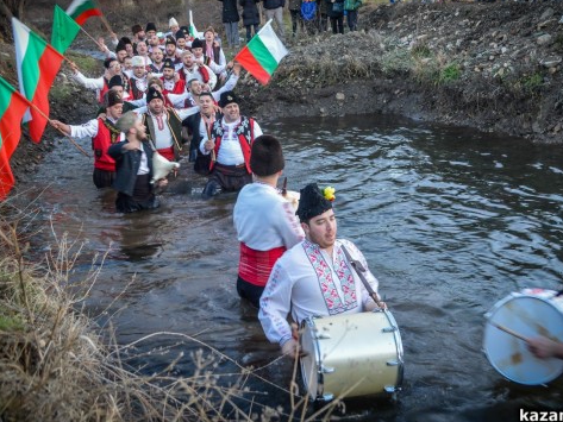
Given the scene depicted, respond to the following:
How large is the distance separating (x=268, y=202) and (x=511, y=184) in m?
6.01

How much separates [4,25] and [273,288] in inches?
942

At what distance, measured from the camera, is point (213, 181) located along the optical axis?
1107 cm

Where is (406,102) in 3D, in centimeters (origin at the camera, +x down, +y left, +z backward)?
(-259, -298, -1652)

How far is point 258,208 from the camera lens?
18.9 feet

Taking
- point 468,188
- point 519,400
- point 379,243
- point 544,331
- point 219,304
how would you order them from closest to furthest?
point 544,331 < point 519,400 < point 219,304 < point 379,243 < point 468,188

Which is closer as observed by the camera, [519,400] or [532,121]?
[519,400]

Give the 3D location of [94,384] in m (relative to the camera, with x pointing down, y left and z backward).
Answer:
(1.07, 1.15, -4.33)

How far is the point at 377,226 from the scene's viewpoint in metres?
9.34

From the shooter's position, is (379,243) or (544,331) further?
(379,243)

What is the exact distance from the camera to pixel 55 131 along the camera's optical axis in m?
16.8

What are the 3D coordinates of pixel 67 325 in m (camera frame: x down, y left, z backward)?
(0.74, 1.38, -4.53)

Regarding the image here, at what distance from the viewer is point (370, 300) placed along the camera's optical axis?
16.8 ft

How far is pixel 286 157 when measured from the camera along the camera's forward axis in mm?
13552

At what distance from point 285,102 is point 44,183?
7.37 meters

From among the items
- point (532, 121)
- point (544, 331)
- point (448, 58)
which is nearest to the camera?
point (544, 331)

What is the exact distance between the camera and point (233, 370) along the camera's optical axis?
595 cm

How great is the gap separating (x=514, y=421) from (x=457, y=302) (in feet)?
6.97

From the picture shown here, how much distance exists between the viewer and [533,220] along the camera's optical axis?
893cm

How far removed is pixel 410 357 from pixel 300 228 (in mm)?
1458

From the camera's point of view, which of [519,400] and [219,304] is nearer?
[519,400]

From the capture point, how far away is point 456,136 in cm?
1383

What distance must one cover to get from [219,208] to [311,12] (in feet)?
42.1
